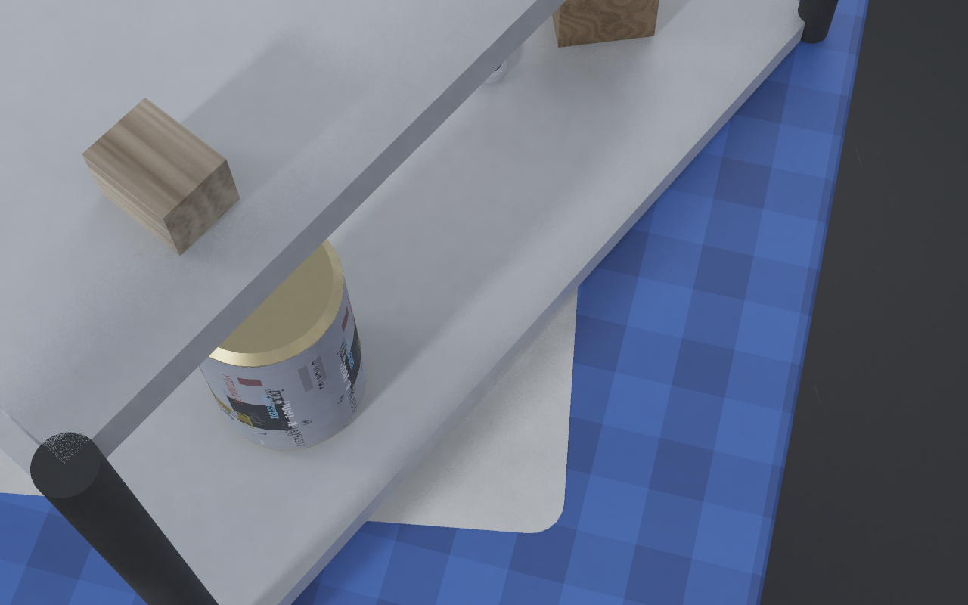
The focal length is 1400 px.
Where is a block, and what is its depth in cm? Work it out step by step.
Location: (162, 175)
Endpoints: (107, 131), (218, 219)
Apparent size = sqrt((218 - 107)^2 + (219 - 131)^2) = 142 px
True size: about 4.2 cm
Distance = focal length * true size / apparent size = 1400 * 4.2 / 142 = 41.4 cm
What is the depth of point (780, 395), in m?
0.707
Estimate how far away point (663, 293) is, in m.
0.733
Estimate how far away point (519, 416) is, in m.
0.704
